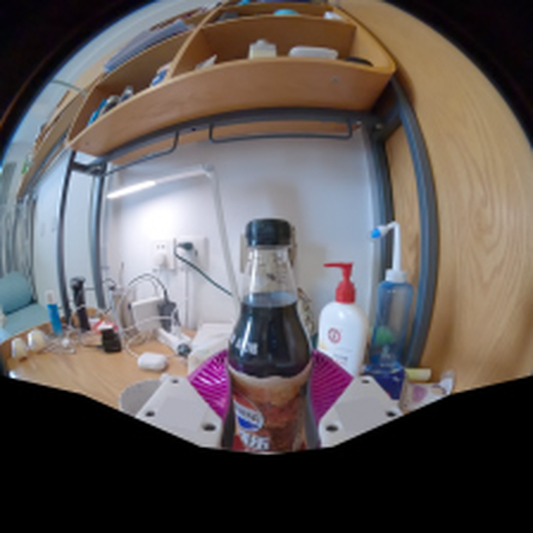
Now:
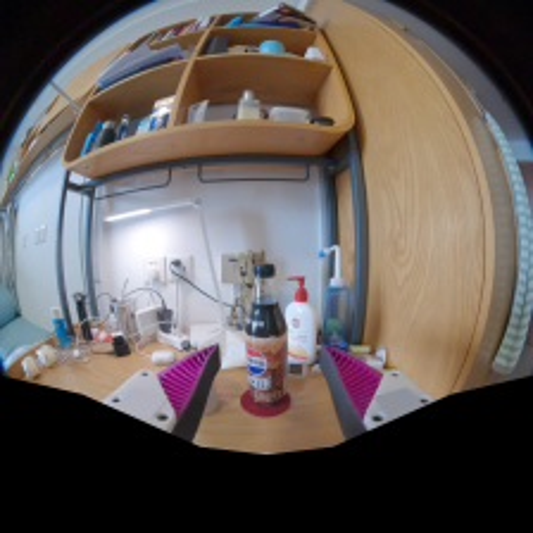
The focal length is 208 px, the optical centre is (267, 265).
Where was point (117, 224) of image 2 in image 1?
[126, 204]
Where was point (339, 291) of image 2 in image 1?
[397, 289]
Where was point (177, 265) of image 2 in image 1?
[187, 249]
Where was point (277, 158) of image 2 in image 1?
[309, 110]
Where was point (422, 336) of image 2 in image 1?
[505, 361]
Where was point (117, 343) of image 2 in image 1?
[106, 338]
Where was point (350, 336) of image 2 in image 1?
[407, 356]
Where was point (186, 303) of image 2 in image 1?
[198, 296]
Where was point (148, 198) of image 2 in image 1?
[159, 173]
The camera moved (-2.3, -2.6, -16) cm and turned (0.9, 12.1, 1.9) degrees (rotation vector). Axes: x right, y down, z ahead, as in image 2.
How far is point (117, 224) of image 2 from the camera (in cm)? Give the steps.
Match in image 1: (126, 204)
Lens distortion: too large to triangulate
Depth by eye ≈ 58.6 cm
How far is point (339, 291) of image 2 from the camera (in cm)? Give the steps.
Match in image 1: (397, 289)
Lens distortion: too large to triangulate
Depth by eye ≈ 48.5 cm
